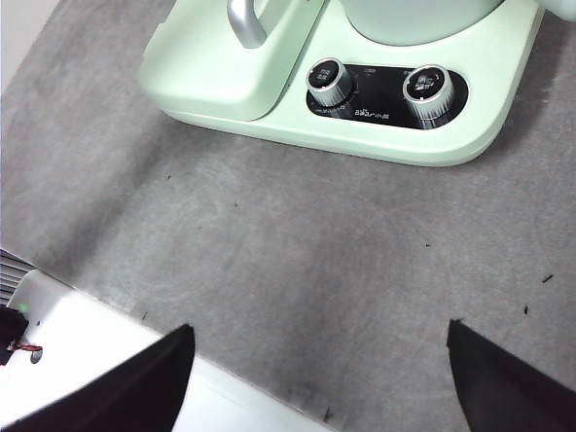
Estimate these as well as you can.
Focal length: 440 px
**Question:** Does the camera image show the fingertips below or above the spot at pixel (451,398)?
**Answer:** above

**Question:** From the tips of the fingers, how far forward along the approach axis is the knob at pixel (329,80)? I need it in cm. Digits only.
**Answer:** 26.3

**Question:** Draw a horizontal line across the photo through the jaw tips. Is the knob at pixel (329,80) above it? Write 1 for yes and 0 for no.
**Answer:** 1

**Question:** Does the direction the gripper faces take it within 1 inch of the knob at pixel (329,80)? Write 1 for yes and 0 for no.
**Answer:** 0

